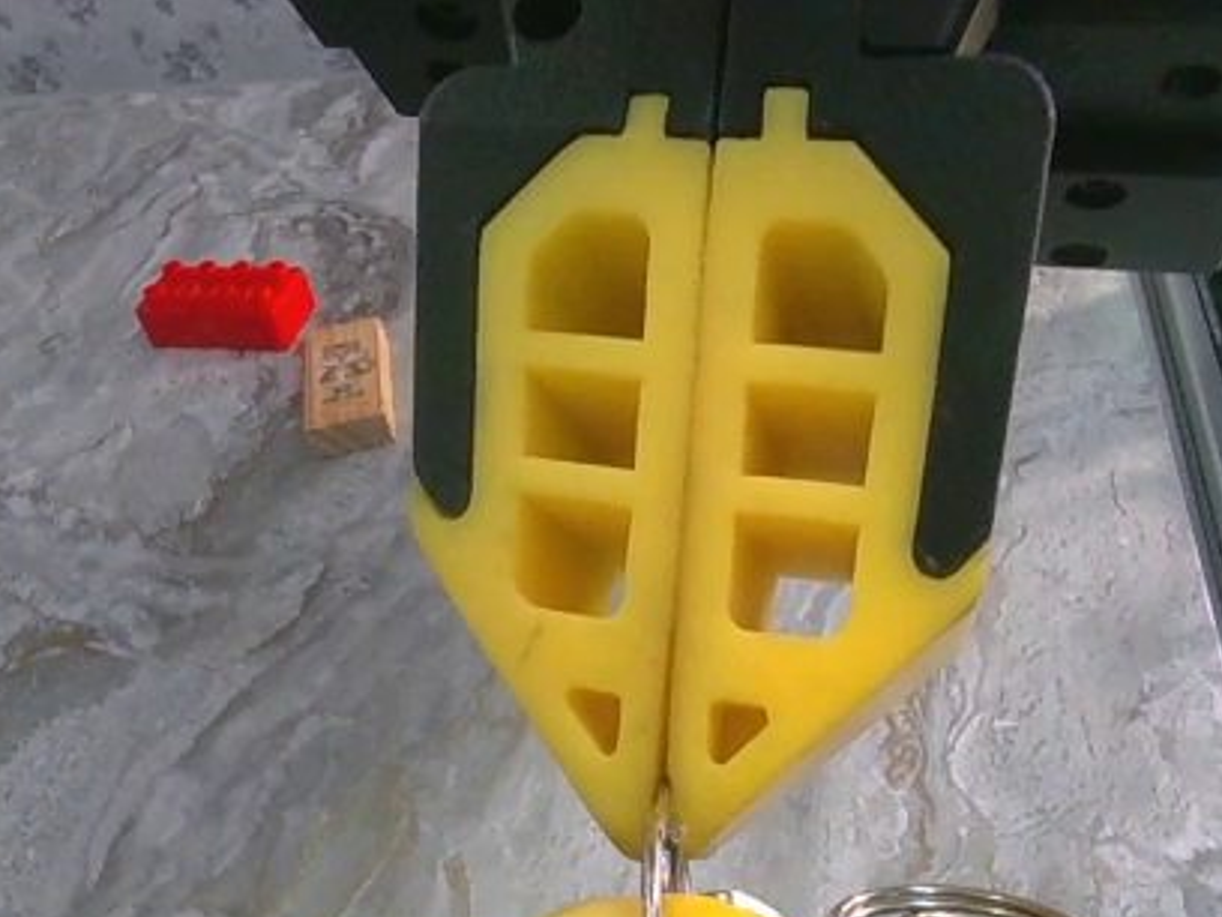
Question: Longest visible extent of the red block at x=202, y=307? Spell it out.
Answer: seven centimetres

